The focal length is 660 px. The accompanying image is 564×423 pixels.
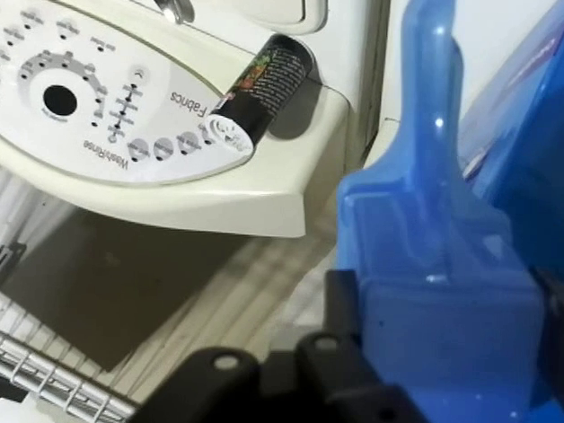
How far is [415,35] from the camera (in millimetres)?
175

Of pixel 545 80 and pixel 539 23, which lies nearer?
pixel 545 80

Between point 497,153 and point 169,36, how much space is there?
0.366 meters

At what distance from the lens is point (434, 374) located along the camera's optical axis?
16.0 cm

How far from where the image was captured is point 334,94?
1.722ft

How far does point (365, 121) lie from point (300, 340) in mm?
446

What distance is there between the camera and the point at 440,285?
0.521ft

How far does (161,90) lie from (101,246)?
0.396 meters

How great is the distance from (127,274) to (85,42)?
375mm

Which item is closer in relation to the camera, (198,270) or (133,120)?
(133,120)

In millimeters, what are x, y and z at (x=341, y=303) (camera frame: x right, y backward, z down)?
(13, -142, 20)

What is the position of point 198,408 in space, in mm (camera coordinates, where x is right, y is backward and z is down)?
(-13, -104, 31)

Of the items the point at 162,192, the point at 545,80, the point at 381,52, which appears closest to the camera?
the point at 545,80

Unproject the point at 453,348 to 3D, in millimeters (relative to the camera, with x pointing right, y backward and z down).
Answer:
(42, -157, 34)

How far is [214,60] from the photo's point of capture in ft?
1.816

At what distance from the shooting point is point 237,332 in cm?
82.2

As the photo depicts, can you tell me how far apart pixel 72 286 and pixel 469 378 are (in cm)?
79.5

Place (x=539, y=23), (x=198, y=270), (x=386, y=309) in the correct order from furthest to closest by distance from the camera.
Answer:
(x=198, y=270), (x=539, y=23), (x=386, y=309)

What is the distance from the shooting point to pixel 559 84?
0.276 m

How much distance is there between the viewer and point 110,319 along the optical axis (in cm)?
85.7

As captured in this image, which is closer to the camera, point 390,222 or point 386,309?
point 386,309

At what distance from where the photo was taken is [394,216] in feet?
0.584

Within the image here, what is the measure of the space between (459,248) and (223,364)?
0.260ft
